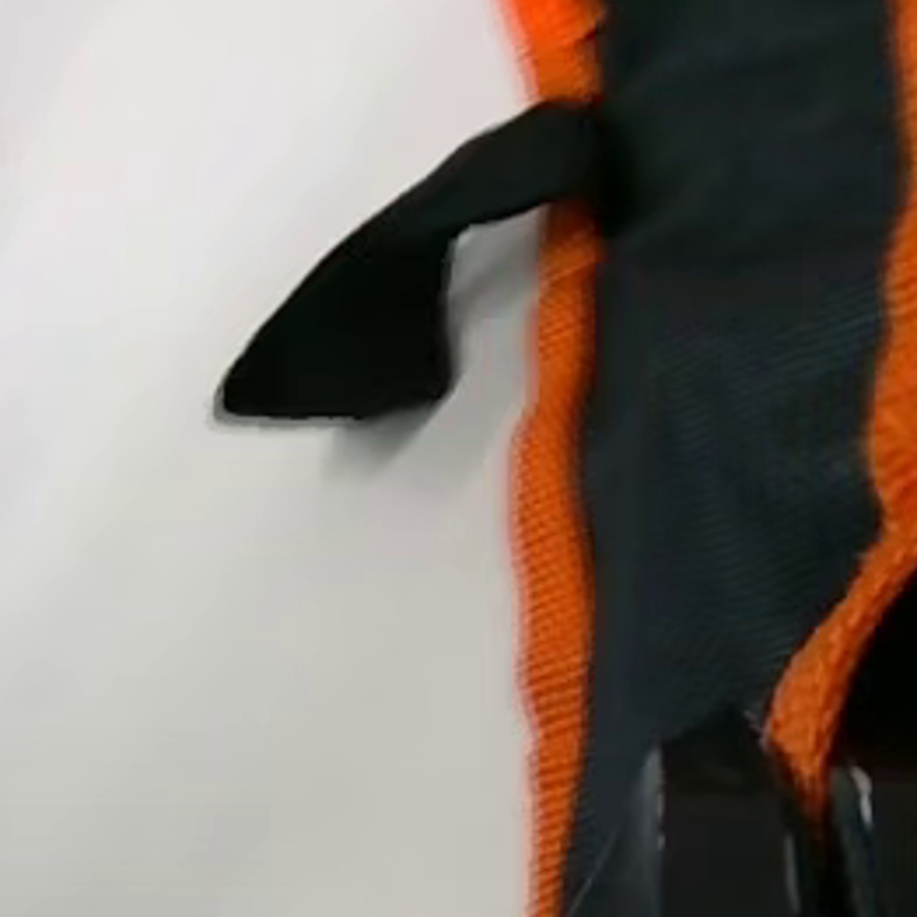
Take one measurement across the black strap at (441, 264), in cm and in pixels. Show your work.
Actual span: about 5.3 cm
Edges: (301, 417), (587, 105)
Apparent span = sqrt((587 - 301)^2 + (417 - 105)^2) = 423 px
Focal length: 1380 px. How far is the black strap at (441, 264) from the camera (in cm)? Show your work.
Depth = focal length * actual span / apparent span = 1380 * 5.3 / 423 = 17.3 cm
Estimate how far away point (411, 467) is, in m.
0.17
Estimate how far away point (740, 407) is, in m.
0.13
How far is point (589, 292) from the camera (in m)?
0.16
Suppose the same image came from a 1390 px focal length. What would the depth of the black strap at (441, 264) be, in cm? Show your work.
Depth = focal length * actual span / apparent span = 1390 * 5.3 / 423 = 17.4 cm
